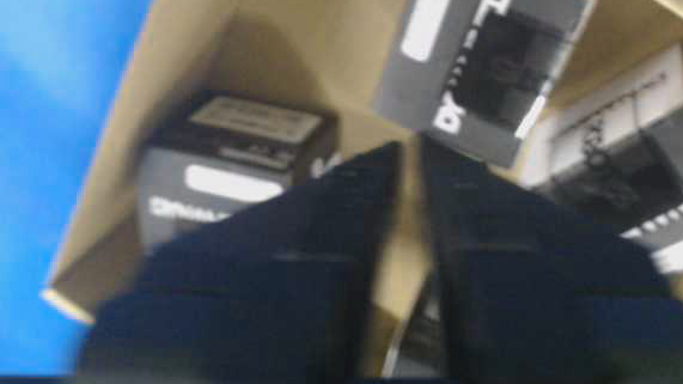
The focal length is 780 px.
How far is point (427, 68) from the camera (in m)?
0.227
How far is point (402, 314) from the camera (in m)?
0.334
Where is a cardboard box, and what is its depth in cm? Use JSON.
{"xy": [232, 152], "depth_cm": 26.9}
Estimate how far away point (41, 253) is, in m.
0.380
